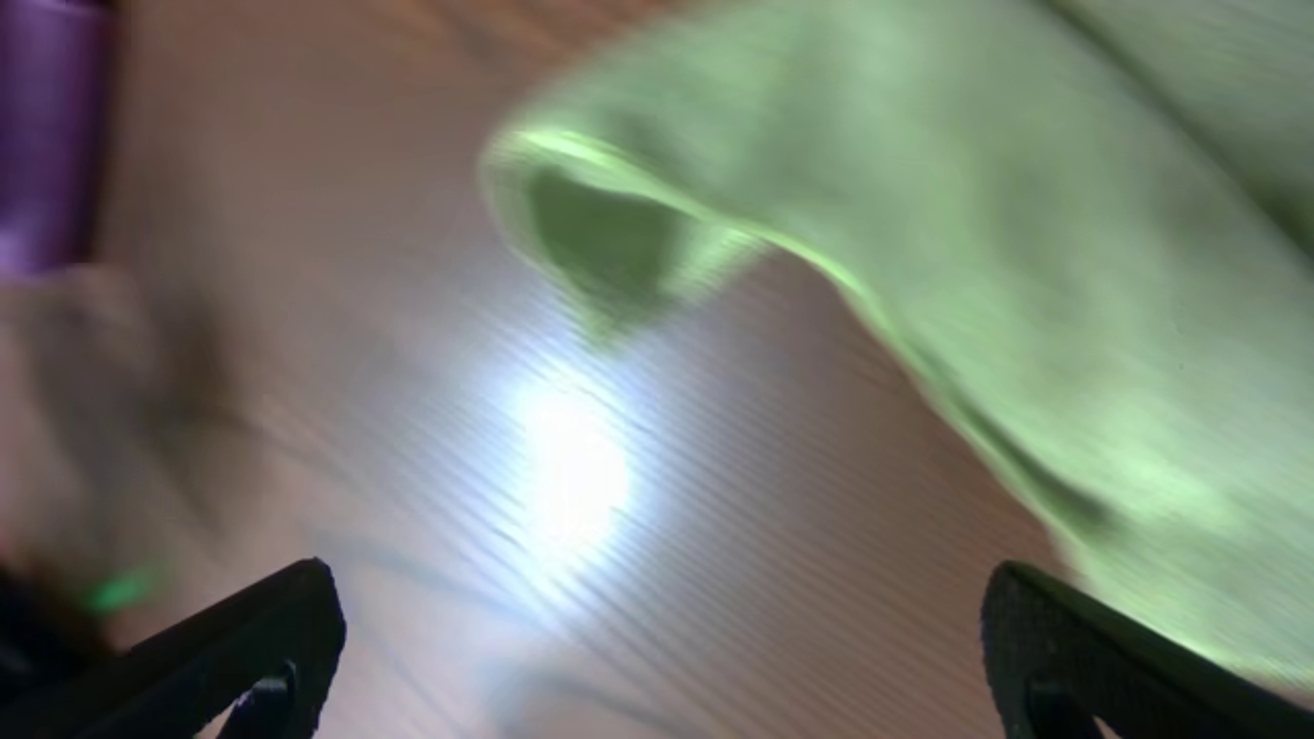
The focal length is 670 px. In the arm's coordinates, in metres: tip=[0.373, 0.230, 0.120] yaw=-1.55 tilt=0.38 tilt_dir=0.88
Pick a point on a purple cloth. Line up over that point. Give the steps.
Purple cloth: at (33, 93)
Spot straight below the gripper: (768, 402)
Offset right in the image ≈ -0.287 m
Offset up in the image ≈ 0.107 m
Image right, in the arm's axes = (cos(yaw), sin(yaw)) = (cos(-1.55), sin(-1.55)) = (0.021, -1.000)
Image up, in the arm's axes = (-sin(yaw), cos(yaw)) = (1.000, 0.021)
Move = offset right × image right + offset up × image up = -0.287 × (0.021, -1.000) + 0.107 × (1.000, 0.021) = (0.101, 0.289) m
Goal = tip + move = (0.373, 0.230) + (0.101, 0.289) = (0.474, 0.519) m
Distance to move = √(0.101² + 0.289²) = 0.306 m
Lined up before the move (within 0.02 m)? 0.306 ≥ 0.02, so no
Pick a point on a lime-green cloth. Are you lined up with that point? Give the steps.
Lime-green cloth: at (1023, 161)
Spot straight below the gripper: (768, 402)
Offset right in the image ≈ 0.068 m
Offset up in the image ≈ 0.076 m
Image right, in the arm's axes = (cos(yaw), sin(yaw)) = (cos(-1.55), sin(-1.55)) = (0.021, -1.000)
Image up, in the arm's axes = (-sin(yaw), cos(yaw)) = (1.000, 0.021)
Move = offset right × image right + offset up × image up = 0.068 × (0.021, -1.000) + 0.076 × (1.000, 0.021) = (0.077, -0.066) m
Goal = tip + move = (0.373, 0.230) + (0.077, -0.066) = (0.450, 0.164) m
Distance to move = √(0.077² + (-0.066)²) = 0.101 m
Lined up (within 0.02 m)? 0.101 ≥ 0.02, so no
